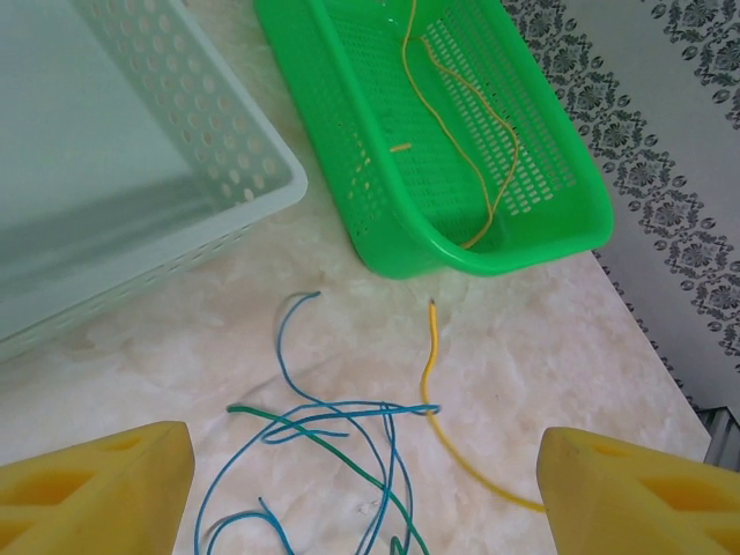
1. I'd like the distance from the camera to point 494,207.
~46.3cm.
2. what depth is point 289,538 at
~24.6cm.
3. Let me know whether point 215,130 is farther from the camera than 60cm. Answer yes or no.
No.
